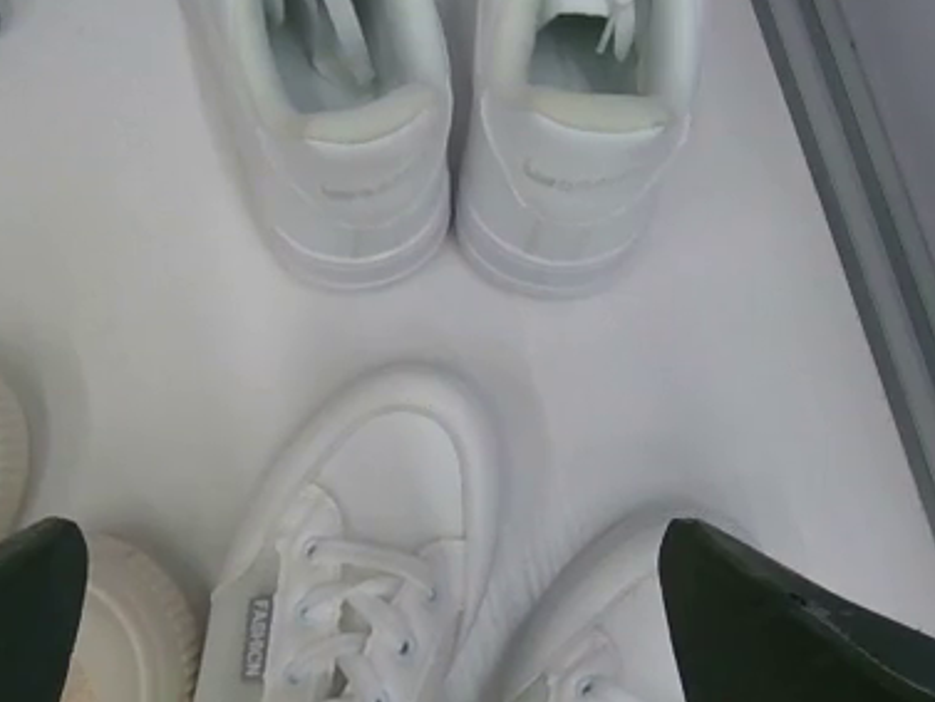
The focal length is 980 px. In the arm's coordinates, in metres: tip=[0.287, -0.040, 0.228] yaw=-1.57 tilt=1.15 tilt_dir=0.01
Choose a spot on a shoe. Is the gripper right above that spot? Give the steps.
Shoe: pixel (353, 581)
Where the gripper would land: (382, 604)
Error right in the image ≈ -0.009 m
Error up in the image ≈ 0.007 m
Image right, in the arm's axes = (cos(yaw), sin(yaw)) = (cos(-1.57), sin(-1.57)) = (0.001, -1.000)
Image up, in the arm's axes = (-sin(yaw), cos(yaw)) = (1.000, 0.001)
Move = error right · image right + error up · image up = -0.009 · (0.001, -1.000) + 0.007 · (1.000, 0.001) = (0.007, 0.009) m
Target = tip + move = (0.287, -0.040) + (0.007, 0.009) = (0.294, -0.031) m
Length of the move = √(0.007² + 0.009²) = 0.011 m
Lined up (within 0.02 m)? 0.011 < 0.02, so yes
